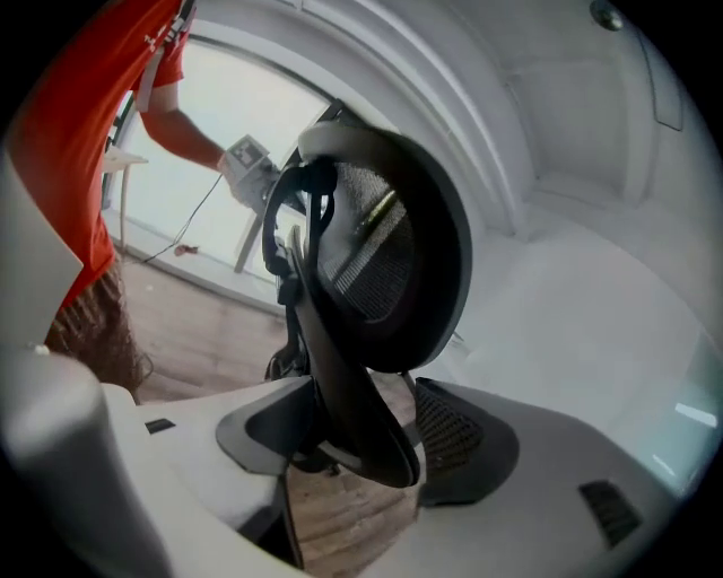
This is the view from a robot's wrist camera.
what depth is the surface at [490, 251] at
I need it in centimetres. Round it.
164 centimetres.
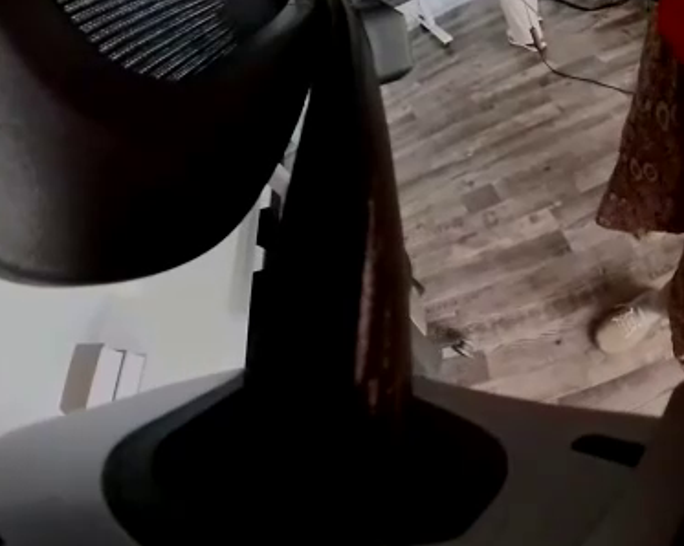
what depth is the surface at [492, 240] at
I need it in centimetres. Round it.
99 centimetres.
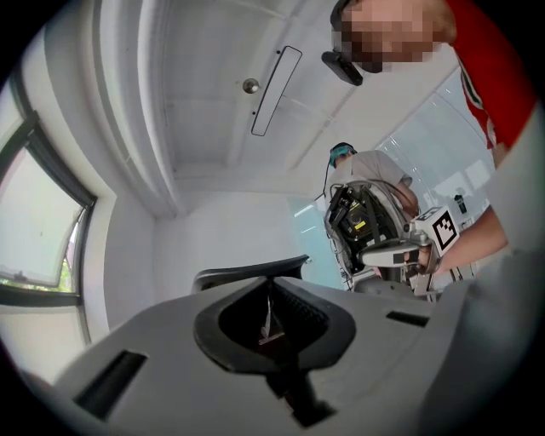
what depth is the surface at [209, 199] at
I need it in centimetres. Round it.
220 centimetres.
